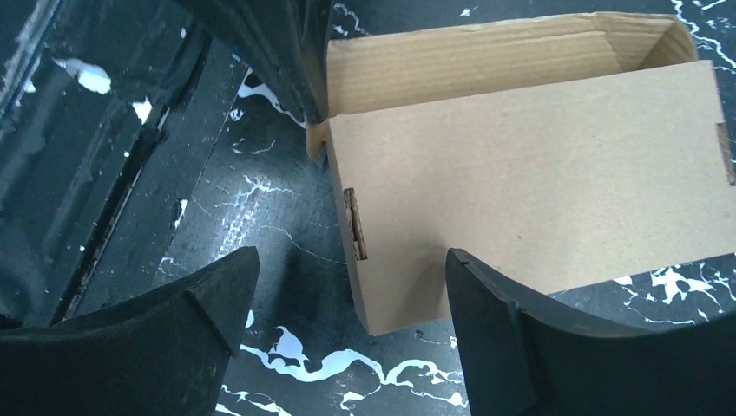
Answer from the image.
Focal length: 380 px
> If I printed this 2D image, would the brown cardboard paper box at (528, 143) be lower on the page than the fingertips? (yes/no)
no
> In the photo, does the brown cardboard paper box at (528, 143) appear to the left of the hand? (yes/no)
no
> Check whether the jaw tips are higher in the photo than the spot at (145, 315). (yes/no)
yes
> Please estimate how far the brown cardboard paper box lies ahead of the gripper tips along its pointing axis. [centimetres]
4.4 centimeters
